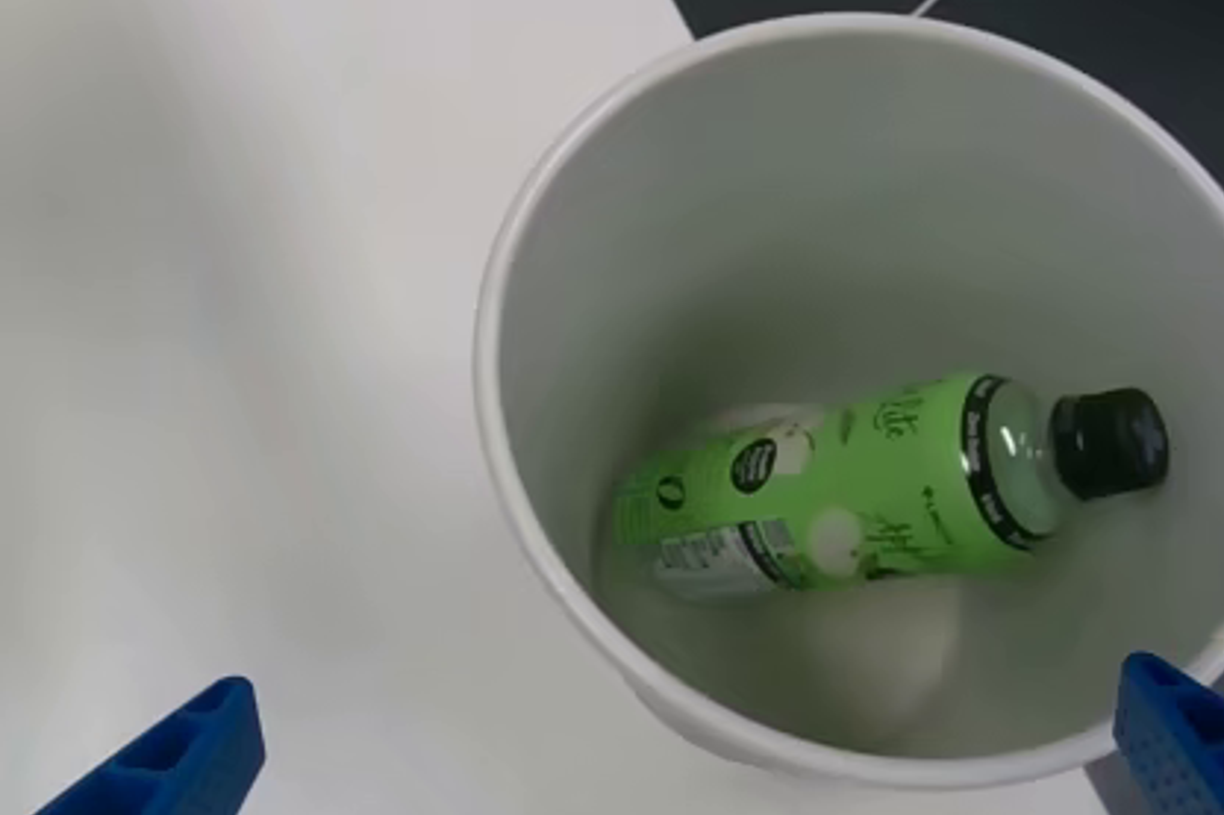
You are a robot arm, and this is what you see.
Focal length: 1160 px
Hey, how wide's the black cap near (1104,445)? (in cm) Roughly is fine. About 3 centimetres across.
For this image, determine the depth of the black cap near (1104,445). (in cm) Roughly is fine. I'd estimate 33 centimetres.
